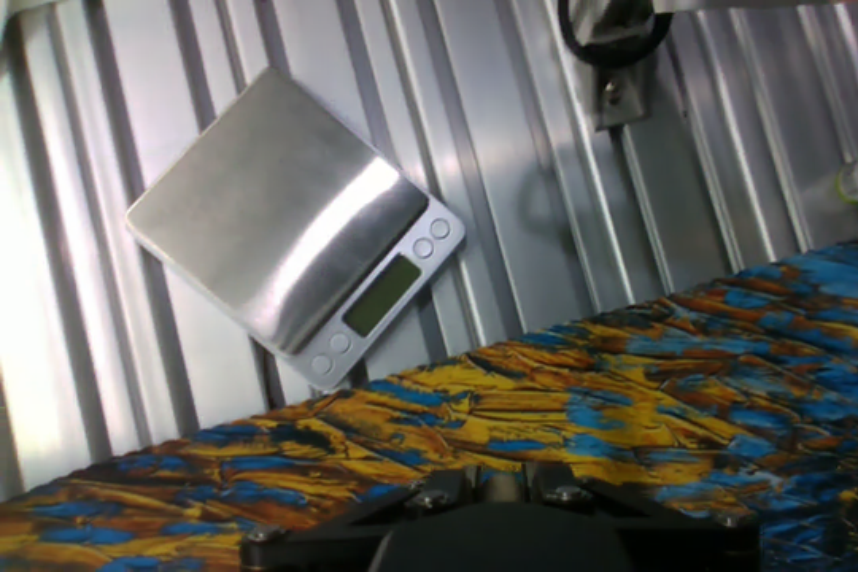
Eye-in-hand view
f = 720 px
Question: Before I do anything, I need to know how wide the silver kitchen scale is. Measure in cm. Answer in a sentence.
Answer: I'd say 12.1 centimetres.

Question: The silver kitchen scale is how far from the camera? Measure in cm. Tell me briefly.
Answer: About 33.4 centimetres from the camera.

